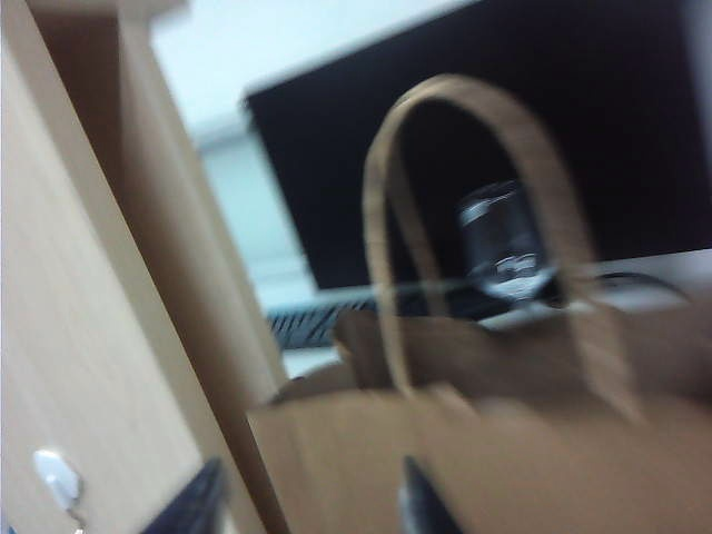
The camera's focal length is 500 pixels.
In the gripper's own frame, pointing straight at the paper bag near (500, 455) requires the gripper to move down.
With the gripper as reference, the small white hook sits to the left.
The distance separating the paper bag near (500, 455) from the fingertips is 114 millimetres.
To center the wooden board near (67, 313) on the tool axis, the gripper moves 118 millimetres left and 47 millimetres down.
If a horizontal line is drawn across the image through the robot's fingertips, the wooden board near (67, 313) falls above it.
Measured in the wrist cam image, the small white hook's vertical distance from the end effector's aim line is 158 millimetres down.
